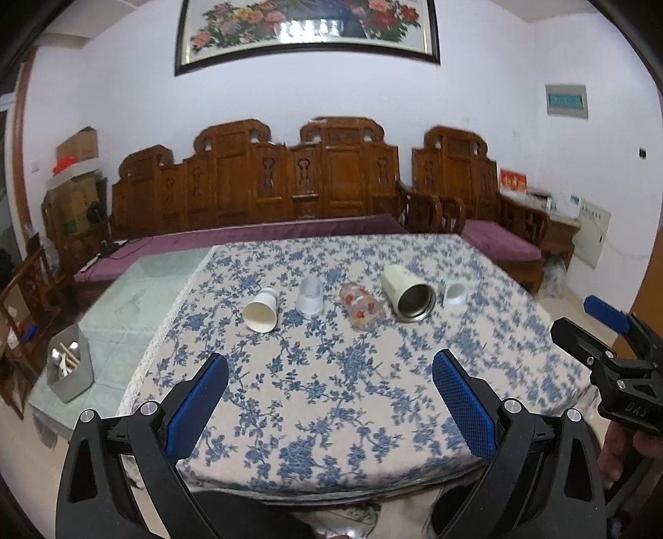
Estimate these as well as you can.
nearest pick (pixel (514, 175), pixel (450, 344)) = pixel (450, 344)
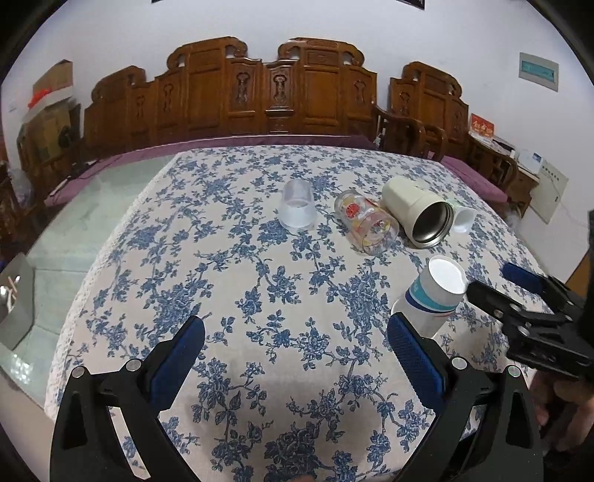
nearest pick (pixel (422, 257), pixel (416, 351)) = pixel (416, 351)
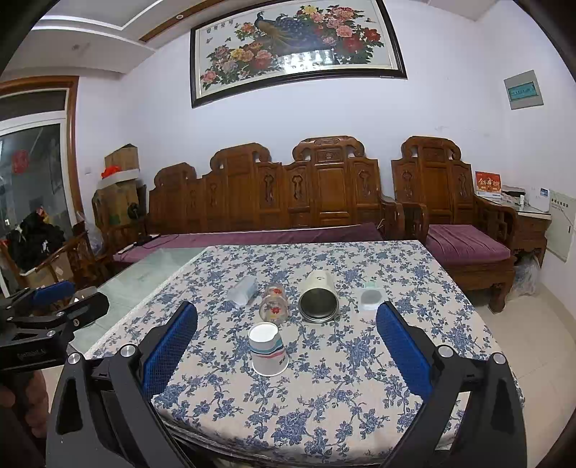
nearest pick (pixel (418, 167), pixel (247, 376)) = pixel (247, 376)
